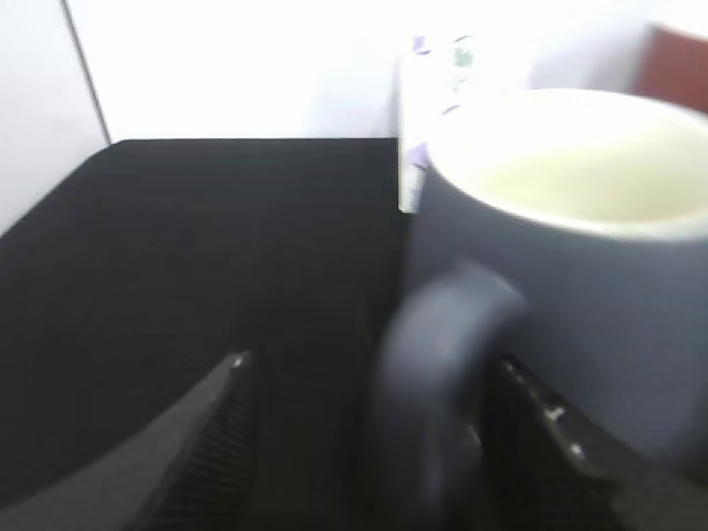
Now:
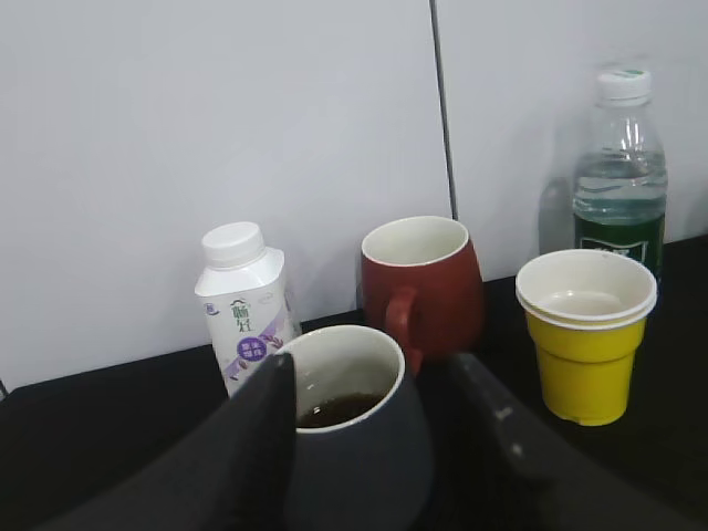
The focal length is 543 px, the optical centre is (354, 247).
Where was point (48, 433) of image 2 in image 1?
[156, 190]
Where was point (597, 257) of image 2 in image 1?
out of view
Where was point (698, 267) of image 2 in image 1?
out of view
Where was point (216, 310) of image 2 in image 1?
[426, 47]
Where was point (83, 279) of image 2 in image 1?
[225, 4]
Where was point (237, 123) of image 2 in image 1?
out of view
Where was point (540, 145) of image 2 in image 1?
out of view
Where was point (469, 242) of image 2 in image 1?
out of view
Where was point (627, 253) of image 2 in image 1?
out of view
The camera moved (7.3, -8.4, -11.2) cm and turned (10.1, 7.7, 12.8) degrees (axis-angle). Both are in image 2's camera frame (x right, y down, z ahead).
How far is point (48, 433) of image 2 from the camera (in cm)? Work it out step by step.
Same point in image 1: (156, 190)
Lens distortion: small
Corrected for the turn = (156, 190) rotated by (-10.1, -7.7, -12.8) degrees = (70, 342)
Parallax in y = 342 − 433 = -91 px
Pixels from centre = 342 − 247 = 95 px
Depth = (focal length × move down − pixels from centre × move ahead) / parallax = (543 × (-8.4) − 95 × (-11.2)) / (-91) = (-4561.2 − (-1064)) / (-91) = -3497.2 / (-91) = 38.4 cm
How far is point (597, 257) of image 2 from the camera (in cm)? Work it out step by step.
Same point in image 1: out of view, so can't triangulate
Estimated depth ≈ 32.4 cm
